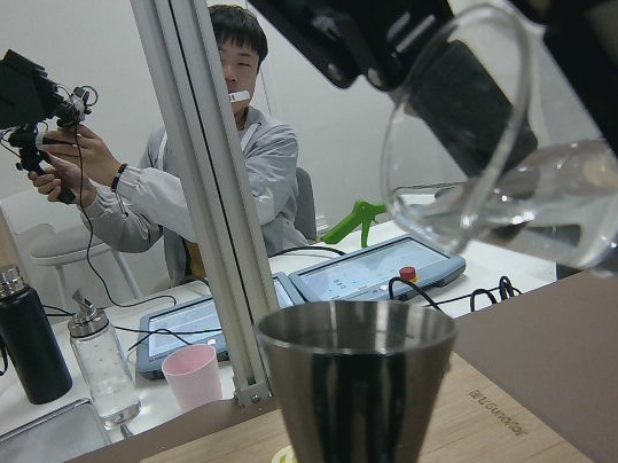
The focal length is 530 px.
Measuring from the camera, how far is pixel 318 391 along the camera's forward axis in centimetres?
15.2

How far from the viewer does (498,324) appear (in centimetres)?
62.2

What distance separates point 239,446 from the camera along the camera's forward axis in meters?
0.48

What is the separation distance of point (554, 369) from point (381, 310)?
361 mm

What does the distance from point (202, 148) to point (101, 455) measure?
0.33 meters

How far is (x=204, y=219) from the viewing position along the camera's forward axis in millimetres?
504

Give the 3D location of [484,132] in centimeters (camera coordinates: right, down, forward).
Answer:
(4.2, -2.4, 12.6)

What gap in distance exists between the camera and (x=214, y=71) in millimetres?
472

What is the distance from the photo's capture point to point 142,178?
1.11 m

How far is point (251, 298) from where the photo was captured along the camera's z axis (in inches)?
21.01

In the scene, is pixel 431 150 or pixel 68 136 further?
pixel 68 136

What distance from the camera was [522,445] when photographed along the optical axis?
0.42 m

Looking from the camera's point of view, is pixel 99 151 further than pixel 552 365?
Yes

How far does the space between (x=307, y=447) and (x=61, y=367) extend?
83.0cm

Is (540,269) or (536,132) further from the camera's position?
(540,269)

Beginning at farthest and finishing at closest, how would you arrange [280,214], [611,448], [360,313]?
[280,214] > [611,448] > [360,313]

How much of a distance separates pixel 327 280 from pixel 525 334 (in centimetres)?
48.6

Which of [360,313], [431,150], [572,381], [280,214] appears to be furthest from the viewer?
[280,214]

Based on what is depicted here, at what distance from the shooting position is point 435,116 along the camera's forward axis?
13.5cm

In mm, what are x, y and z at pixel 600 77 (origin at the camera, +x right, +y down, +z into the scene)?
(50, -26, 91)

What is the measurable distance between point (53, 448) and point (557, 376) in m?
0.60

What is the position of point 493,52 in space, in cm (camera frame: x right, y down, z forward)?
(4.1, -4.0, 11.8)

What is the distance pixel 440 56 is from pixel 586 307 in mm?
585
